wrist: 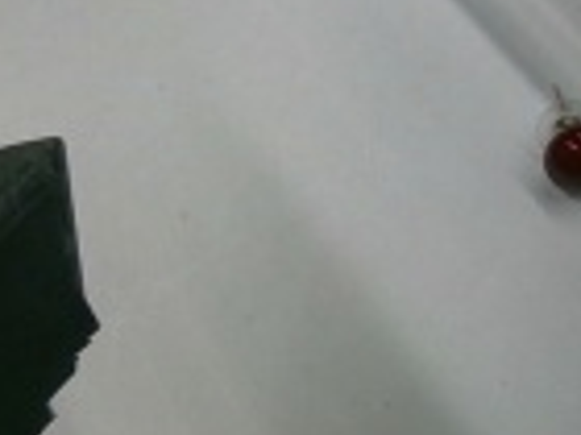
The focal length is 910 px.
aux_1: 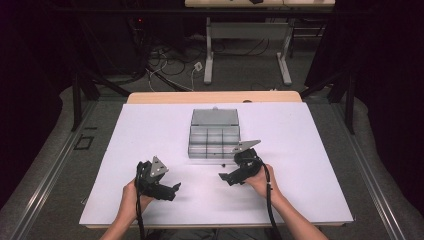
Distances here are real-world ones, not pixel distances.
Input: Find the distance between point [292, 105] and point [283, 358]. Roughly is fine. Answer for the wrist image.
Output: 0.04 m.
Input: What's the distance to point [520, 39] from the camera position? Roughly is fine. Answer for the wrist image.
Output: 0.15 m.
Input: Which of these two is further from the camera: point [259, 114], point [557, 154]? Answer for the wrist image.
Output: Point [259, 114].
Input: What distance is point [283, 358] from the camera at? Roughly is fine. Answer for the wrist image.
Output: 0.14 m.
